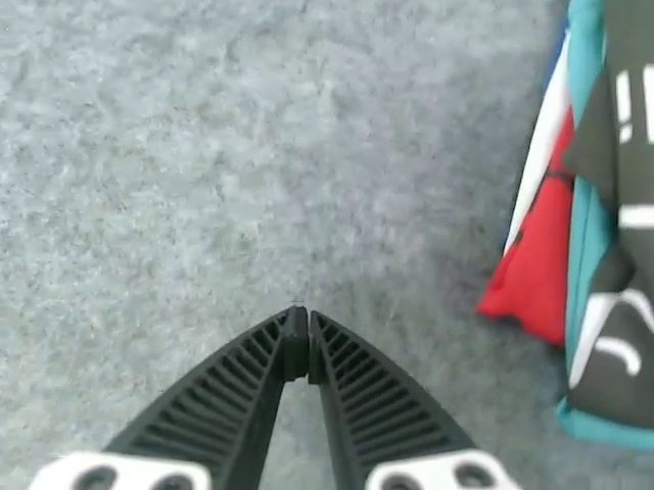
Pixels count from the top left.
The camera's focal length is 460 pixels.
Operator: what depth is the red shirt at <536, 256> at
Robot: About 138mm.
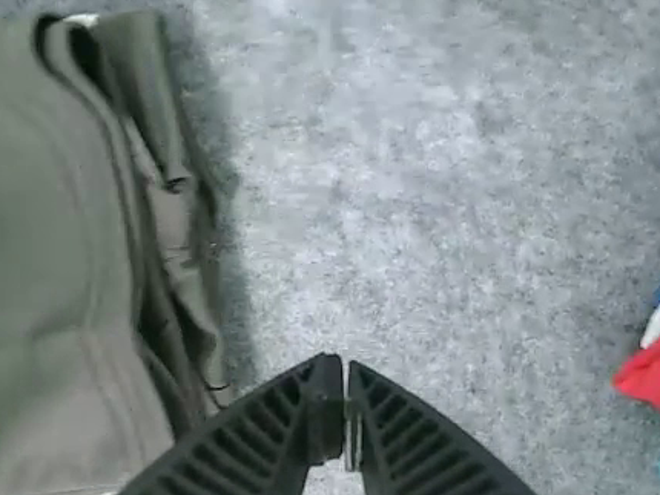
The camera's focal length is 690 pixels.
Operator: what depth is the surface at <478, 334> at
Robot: About 228mm.
